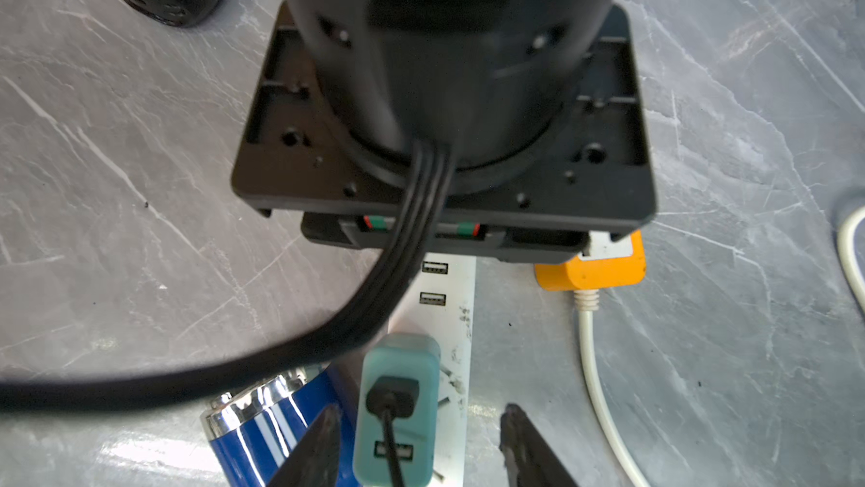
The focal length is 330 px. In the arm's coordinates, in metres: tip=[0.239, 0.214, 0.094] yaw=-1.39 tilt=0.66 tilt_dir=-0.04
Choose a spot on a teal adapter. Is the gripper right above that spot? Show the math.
Teal adapter: at (415, 427)
Where the gripper would land: (419, 412)
Gap right in the image ≈ 0.000 m
Gap up in the image ≈ -0.007 m
Image right, in the arm's axes = (cos(yaw), sin(yaw)) = (cos(-1.39), sin(-1.39)) = (0.180, -0.984)
Image up, in the arm's axes = (-sin(yaw), cos(yaw)) = (0.984, 0.180)
Move = gap right * image right + gap up * image up = 0.000 * (0.180, -0.984) + (-0.007) * (0.984, 0.180) = (-0.007, -0.001) m
New position = tip + move = (0.239, 0.214) + (-0.007, -0.001) = (0.232, 0.213) m
Distance to move = sqrt((-0.007)^2 + (-0.001)^2) = 0.007 m
Lined up (within 0.02 m)? 0.007 < 0.02, so yes
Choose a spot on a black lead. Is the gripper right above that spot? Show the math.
Black lead: at (395, 457)
Where the gripper would land: (419, 412)
Gap right in the image ≈ -0.009 m
Gap up in the image ≈ -0.009 m
Image right, in the arm's axes = (cos(yaw), sin(yaw)) = (cos(-1.39), sin(-1.39)) = (0.180, -0.984)
Image up, in the arm's axes = (-sin(yaw), cos(yaw)) = (0.984, 0.180)
Move = gap right * image right + gap up * image up = -0.009 * (0.180, -0.984) + (-0.009) * (0.984, 0.180) = (-0.010, 0.007) m
New position = tip + move = (0.239, 0.214) + (-0.010, 0.007) = (0.229, 0.221) m
Distance to move = sqrt((-0.010)^2 + 0.007^2) = 0.012 m
Lined up (within 0.02 m)? 0.012 < 0.02, so yes
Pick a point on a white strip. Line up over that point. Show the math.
White strip: at (453, 304)
Where the gripper would land: (419, 412)
Gap right in the image ≈ 0.024 m
Gap up in the image ≈ 0.031 m
Image right, in the arm's axes = (cos(yaw), sin(yaw)) = (cos(-1.39), sin(-1.39)) = (0.180, -0.984)
Image up, in the arm's axes = (-sin(yaw), cos(yaw)) = (0.984, 0.180)
Move = gap right * image right + gap up * image up = 0.024 * (0.180, -0.984) + 0.031 * (0.984, 0.180) = (0.035, -0.018) m
New position = tip + move = (0.239, 0.214) + (0.035, -0.018) = (0.274, 0.196) m
Distance to move = sqrt(0.035^2 + (-0.018)^2) = 0.039 m
Lined up before moving (within 0.02 m)? 0.039 >= 0.02, so no
